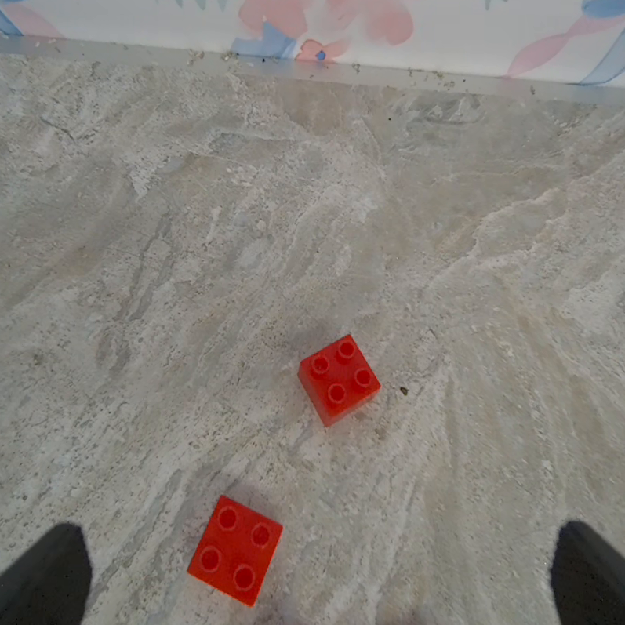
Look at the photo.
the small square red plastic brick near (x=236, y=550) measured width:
3 centimeters
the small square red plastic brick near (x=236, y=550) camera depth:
23 centimeters
